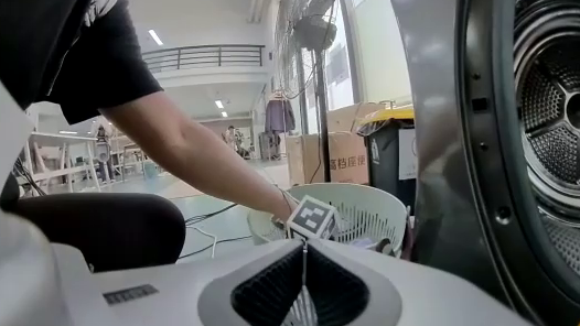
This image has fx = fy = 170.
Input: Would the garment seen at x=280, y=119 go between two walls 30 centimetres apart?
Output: no
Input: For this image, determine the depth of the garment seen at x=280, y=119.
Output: 3348 millimetres
